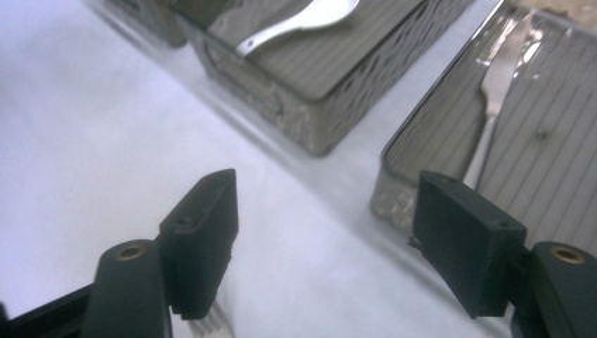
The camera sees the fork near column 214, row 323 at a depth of 0.204 meters.
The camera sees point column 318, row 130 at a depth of 0.205 meters.
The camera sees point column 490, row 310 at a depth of 0.072 meters.
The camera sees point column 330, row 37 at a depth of 0.299 meters.
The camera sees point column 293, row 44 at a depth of 0.299 meters.
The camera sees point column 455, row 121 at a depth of 0.248 meters.
